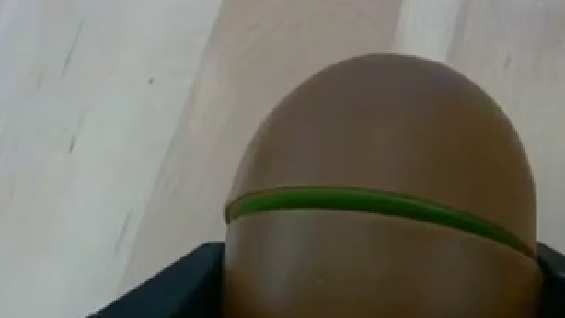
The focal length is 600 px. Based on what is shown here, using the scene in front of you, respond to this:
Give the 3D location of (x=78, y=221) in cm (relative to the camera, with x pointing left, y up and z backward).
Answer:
(4.8, -1.5, -14.5)

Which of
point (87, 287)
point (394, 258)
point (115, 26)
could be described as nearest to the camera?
point (394, 258)

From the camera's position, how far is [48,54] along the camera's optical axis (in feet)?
0.55

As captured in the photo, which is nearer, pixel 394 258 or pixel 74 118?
pixel 394 258

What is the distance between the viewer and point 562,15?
13.7 centimetres

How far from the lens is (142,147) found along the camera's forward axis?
14.9 cm

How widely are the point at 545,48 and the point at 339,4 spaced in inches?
2.03

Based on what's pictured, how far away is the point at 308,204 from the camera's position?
87 mm

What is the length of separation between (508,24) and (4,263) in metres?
0.13

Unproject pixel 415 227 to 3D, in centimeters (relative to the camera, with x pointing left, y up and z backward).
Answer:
(-1.9, -1.0, -8.2)

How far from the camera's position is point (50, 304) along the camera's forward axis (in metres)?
0.14

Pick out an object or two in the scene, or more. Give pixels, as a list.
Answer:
- green band [372,203]

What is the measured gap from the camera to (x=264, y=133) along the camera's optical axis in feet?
0.33

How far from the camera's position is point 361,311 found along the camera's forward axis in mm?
81

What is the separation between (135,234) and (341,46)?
0.07m

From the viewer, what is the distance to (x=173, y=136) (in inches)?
5.83

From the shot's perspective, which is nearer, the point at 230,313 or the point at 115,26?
the point at 230,313

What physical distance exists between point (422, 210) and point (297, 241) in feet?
0.06
